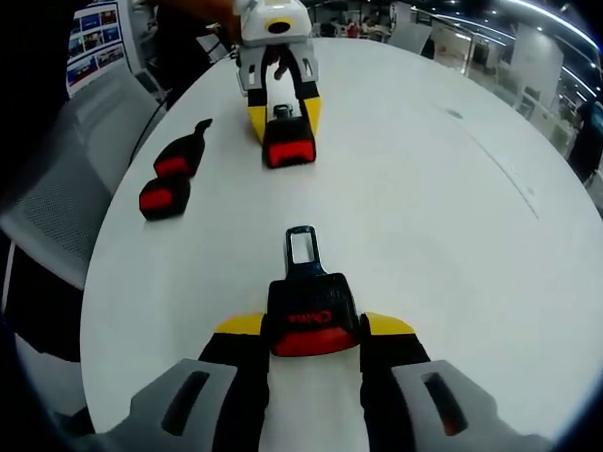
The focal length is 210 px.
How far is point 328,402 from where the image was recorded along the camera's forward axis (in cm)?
9.3

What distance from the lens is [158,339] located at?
0.118 m

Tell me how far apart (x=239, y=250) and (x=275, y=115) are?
0.219 m

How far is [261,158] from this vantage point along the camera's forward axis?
8.81 inches

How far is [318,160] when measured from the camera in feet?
0.701

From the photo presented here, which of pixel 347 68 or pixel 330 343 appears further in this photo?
pixel 347 68

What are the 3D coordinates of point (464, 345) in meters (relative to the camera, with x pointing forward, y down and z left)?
(0.097, 0.085, -0.114)

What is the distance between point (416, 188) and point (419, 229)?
0.162 feet

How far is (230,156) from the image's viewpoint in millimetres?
234

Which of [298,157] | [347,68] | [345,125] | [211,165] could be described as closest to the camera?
[298,157]

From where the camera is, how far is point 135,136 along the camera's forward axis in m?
0.334

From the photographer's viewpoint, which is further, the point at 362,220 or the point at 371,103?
the point at 371,103

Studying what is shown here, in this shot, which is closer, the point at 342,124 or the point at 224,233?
the point at 224,233

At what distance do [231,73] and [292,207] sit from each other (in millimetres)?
651

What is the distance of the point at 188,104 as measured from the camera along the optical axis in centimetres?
39.8

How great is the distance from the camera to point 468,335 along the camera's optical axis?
0.330ft

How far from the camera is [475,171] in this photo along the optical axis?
0.635 feet

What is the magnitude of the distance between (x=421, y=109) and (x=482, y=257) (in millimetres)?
289

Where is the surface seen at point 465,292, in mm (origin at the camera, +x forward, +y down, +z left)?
(120, 51, -124)

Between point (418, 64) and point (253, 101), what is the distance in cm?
86.3

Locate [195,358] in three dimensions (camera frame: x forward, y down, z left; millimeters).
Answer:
(111, 91, 73)

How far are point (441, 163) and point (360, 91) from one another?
23.6 cm

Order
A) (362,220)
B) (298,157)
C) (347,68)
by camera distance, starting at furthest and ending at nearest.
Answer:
1. (347,68)
2. (298,157)
3. (362,220)
